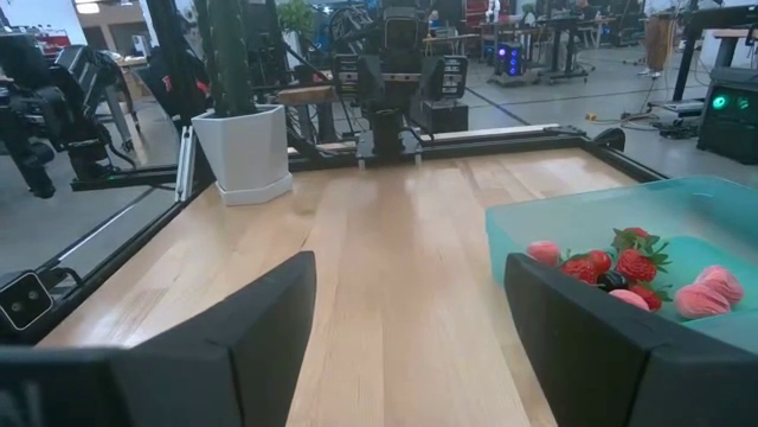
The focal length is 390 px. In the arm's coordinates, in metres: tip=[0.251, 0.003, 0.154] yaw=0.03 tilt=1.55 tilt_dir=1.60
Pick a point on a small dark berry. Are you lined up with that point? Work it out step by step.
Small dark berry: at (610, 281)
Going straight down, the gripper lands: below the picture
Gap right in the picture ≈ 0.160 m
Gap up in the picture ≈ 0.163 m
Picture right, in the arm's axes = (cos(yaw), sin(yaw)) = (cos(0.03), sin(0.03)) = (1.000, 0.030)
Picture up, in the arm's axes = (-sin(yaw), cos(yaw)) = (-0.030, 1.000)
Move = gap right · picture right + gap up · picture up = 0.160 · (1.000, 0.030) + 0.163 · (-0.030, 1.000) = (0.155, 0.168) m
Goal = tip + move = (0.251, 0.003) + (0.155, 0.168) = (0.406, 0.171) m
Distance to move = √(0.155² + 0.168²) = 0.229 m
Lined up (within 0.02 m)? 0.229 ≥ 0.02, so no
